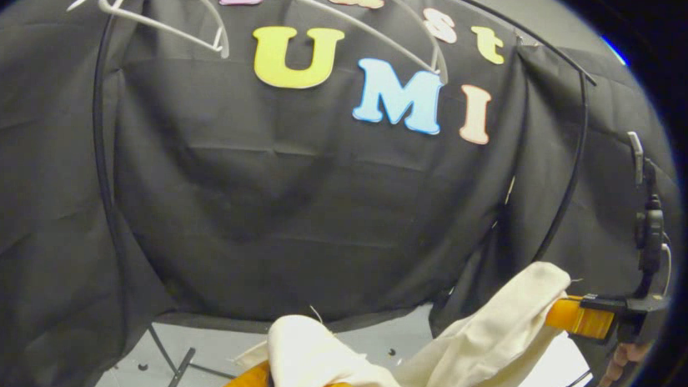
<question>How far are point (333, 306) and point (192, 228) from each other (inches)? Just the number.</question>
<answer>18.2</answer>
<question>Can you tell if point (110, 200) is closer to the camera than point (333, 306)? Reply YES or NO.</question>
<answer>YES.</answer>
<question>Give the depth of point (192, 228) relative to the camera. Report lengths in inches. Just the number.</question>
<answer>19.9</answer>
